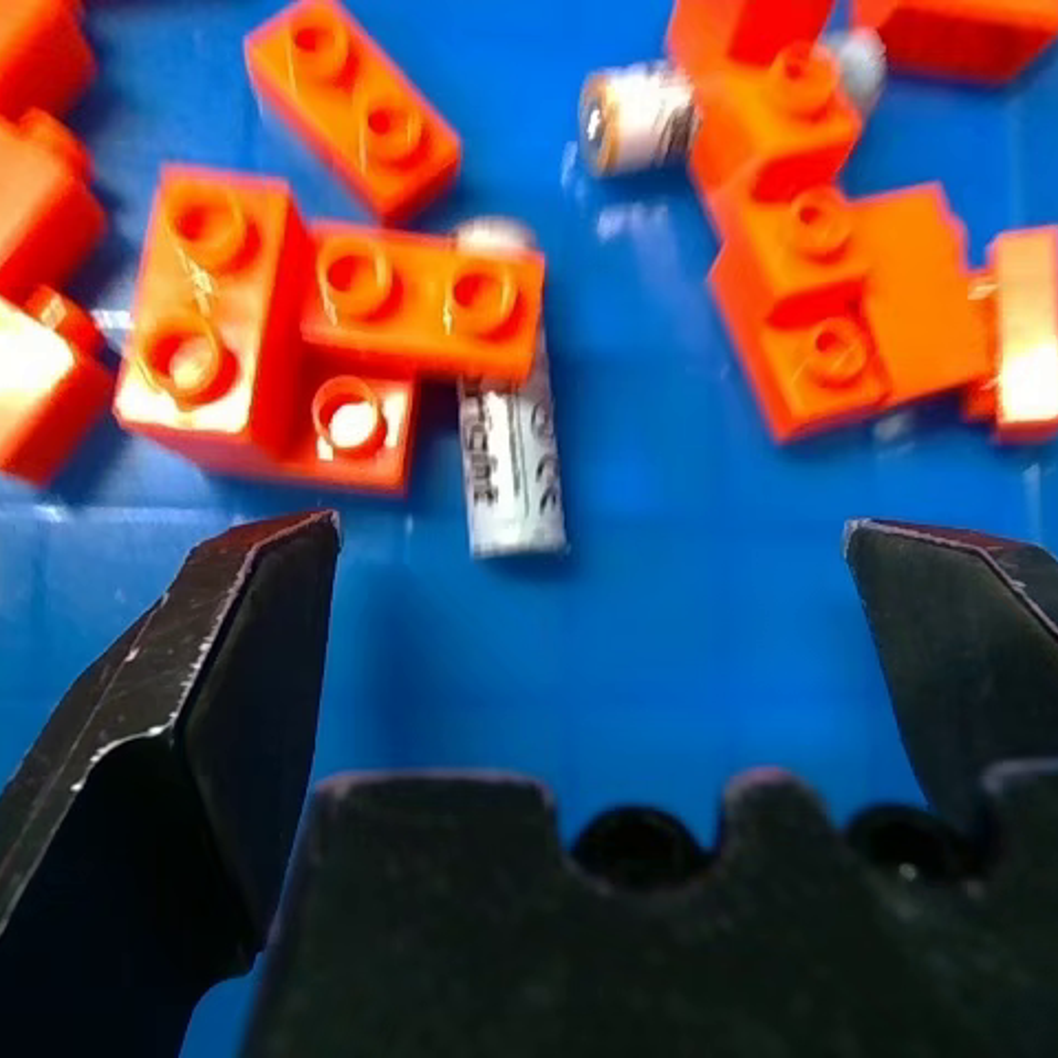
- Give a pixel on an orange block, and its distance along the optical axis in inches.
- (419, 298), 4.3 inches
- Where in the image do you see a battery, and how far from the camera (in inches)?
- (512, 468), 4.5 inches
